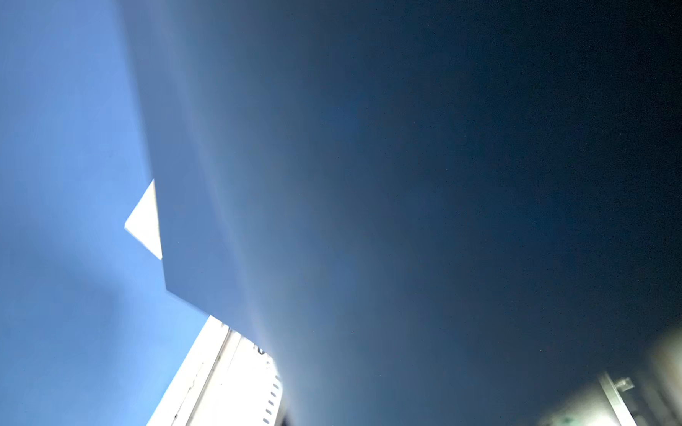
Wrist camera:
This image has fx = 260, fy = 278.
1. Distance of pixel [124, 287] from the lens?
Around 26.9cm
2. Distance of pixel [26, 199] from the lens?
Around 21.8cm
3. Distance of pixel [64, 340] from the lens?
Around 21.9cm
